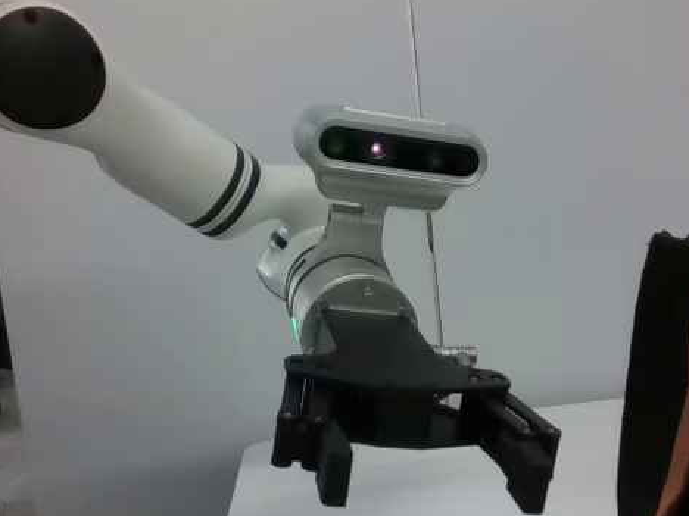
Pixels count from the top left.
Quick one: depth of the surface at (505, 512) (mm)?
Somewhere near 610 mm.

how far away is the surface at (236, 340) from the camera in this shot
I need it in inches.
33.6 in.

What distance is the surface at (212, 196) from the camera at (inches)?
That's 21.1 in.

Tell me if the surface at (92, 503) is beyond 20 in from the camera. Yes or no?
Yes.

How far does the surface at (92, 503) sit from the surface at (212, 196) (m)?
About 0.464 m, straight-line.

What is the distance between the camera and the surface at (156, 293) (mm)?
848 mm, roughly.

